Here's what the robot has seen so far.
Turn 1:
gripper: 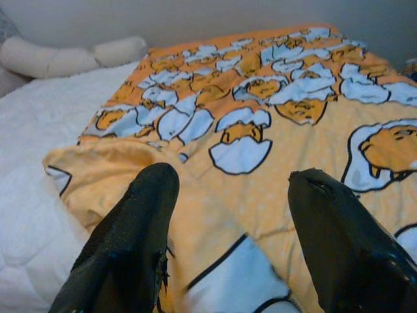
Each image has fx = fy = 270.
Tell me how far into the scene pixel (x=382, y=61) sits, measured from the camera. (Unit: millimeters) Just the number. 803
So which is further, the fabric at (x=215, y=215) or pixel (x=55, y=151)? pixel (x=55, y=151)
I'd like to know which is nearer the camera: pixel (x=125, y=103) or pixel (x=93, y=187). pixel (x=93, y=187)
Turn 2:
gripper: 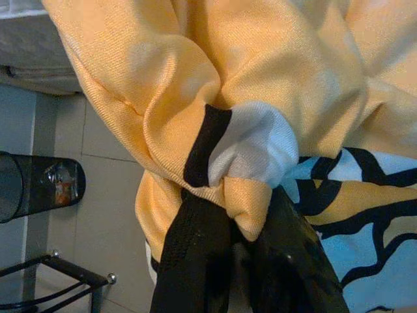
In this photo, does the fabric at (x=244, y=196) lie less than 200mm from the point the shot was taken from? Yes
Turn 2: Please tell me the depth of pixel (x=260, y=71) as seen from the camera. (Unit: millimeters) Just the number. 74
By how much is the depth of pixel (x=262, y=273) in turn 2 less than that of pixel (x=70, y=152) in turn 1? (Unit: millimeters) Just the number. 470
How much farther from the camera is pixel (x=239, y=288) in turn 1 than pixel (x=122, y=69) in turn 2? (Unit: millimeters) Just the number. 251
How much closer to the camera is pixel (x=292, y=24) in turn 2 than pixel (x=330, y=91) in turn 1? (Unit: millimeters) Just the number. 583
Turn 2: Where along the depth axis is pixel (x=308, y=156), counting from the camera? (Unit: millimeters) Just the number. 98
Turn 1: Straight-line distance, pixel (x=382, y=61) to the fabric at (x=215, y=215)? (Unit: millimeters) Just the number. 766
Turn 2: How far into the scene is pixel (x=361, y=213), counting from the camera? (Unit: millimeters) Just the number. 103
